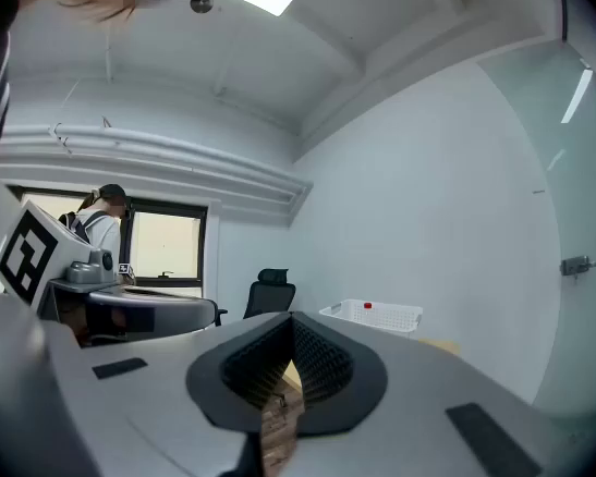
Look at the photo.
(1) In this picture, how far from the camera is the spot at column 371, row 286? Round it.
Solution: About 4 ft.
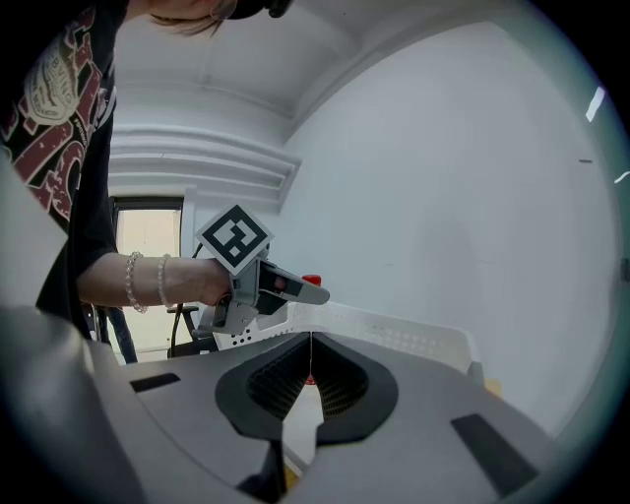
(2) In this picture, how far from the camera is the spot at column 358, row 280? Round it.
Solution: About 3 ft.
